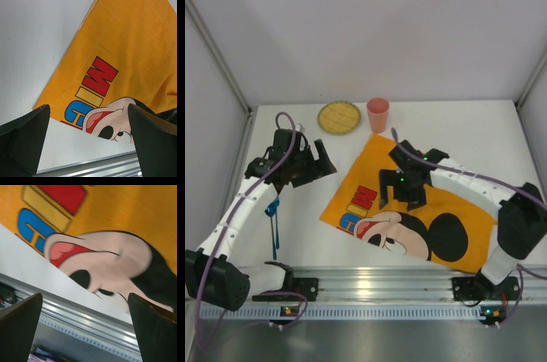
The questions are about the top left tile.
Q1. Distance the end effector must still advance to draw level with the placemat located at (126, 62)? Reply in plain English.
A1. 21.2 centimeters ahead.

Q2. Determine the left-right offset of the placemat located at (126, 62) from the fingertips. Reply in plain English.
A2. 9.9 centimeters to the right to line up with the placemat located at (126, 62).

